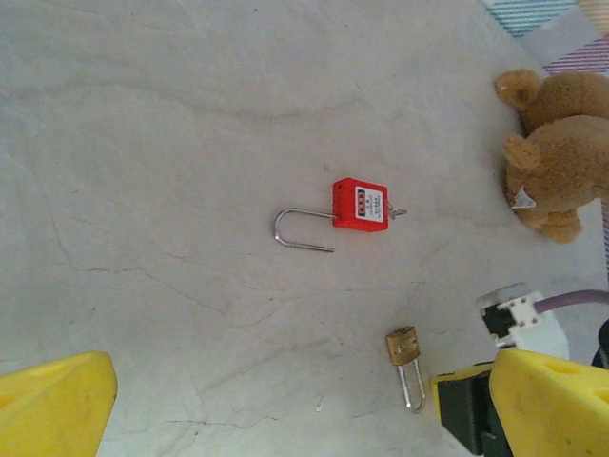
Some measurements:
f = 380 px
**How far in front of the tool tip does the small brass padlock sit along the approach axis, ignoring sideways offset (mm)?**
177 millimetres

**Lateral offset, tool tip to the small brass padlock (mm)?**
Right by 89 millimetres

